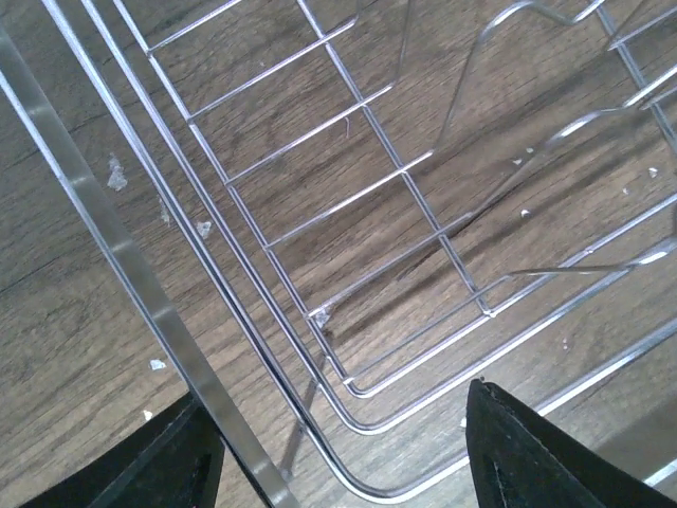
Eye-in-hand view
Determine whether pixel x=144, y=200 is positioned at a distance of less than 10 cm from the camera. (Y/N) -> N
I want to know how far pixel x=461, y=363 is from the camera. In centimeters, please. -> Approximately 19.6 cm
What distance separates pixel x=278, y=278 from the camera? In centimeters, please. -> Approximately 18.9 cm
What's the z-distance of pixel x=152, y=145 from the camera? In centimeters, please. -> Approximately 18.5 cm
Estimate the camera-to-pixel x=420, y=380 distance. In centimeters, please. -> Approximately 19.4 cm
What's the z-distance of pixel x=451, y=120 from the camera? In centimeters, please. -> Approximately 19.6 cm
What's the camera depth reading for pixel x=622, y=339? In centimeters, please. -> Approximately 20.2 cm
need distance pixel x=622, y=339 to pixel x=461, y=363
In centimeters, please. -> Approximately 8.2 cm
